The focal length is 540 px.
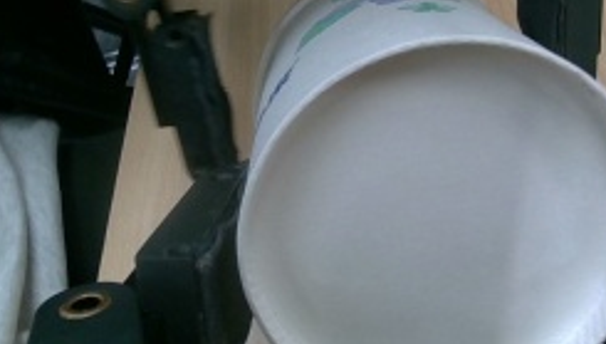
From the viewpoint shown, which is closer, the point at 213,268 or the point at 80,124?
the point at 213,268

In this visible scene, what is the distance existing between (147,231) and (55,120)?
0.468 feet

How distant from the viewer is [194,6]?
1.113 feet

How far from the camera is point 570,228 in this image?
68 mm

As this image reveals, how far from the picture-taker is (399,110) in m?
0.065

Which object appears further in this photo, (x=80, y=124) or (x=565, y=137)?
(x=80, y=124)

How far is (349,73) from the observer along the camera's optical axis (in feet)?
0.205

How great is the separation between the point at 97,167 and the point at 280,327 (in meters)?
0.296

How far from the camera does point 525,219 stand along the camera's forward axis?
6.8cm

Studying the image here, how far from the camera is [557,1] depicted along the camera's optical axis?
109 mm

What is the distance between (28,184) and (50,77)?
0.265 ft

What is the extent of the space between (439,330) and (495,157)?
2.5 cm

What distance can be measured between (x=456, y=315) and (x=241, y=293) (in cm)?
3.2

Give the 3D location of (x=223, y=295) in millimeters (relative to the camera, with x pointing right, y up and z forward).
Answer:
(-11, -17, 76)

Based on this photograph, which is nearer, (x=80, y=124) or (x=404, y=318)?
(x=404, y=318)

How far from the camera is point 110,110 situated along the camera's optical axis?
36.6 cm

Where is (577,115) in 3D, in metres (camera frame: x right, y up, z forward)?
(0.034, 0.007, 0.063)

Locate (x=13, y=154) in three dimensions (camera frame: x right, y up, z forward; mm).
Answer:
(-156, 10, 314)

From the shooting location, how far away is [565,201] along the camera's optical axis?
67 mm

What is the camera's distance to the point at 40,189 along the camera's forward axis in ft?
0.974

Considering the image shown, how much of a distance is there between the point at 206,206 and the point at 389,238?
0.094ft
